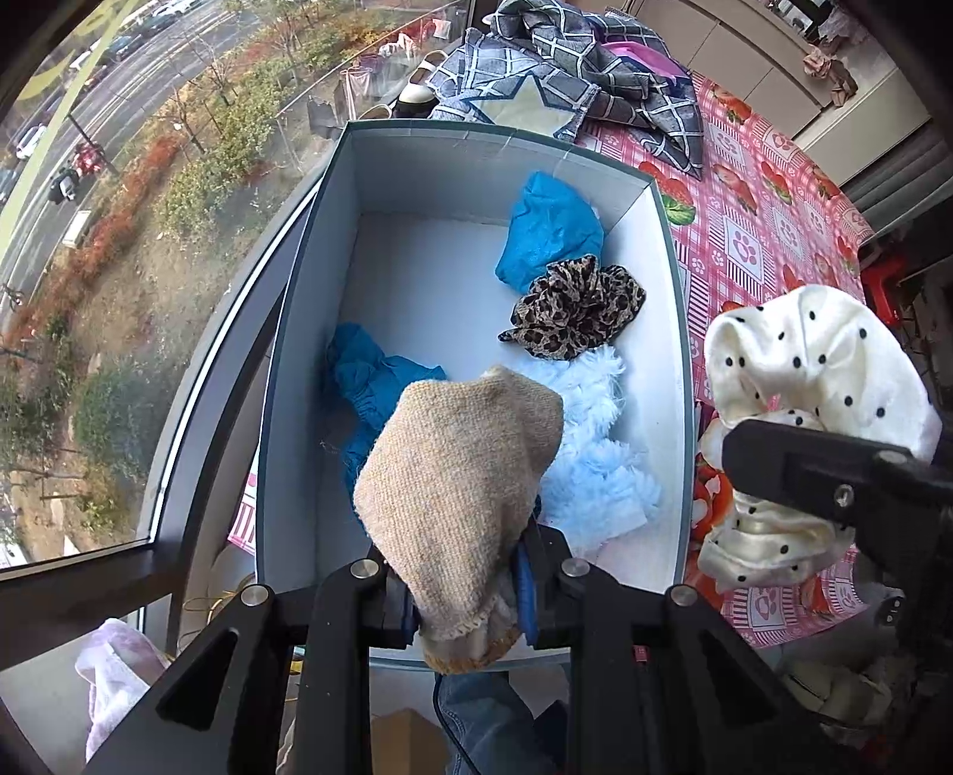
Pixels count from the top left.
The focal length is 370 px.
range to the open white-lined box (centimetres): 18.0
the beige knitted sock grip opening (centimetres): 4.3
3D dist the beige knitted sock at pixel (458, 477) to the open white-lined box at pixel (673, 286) (centimetres): 17.9
the beige knitted sock camera depth (centimetres): 7.9
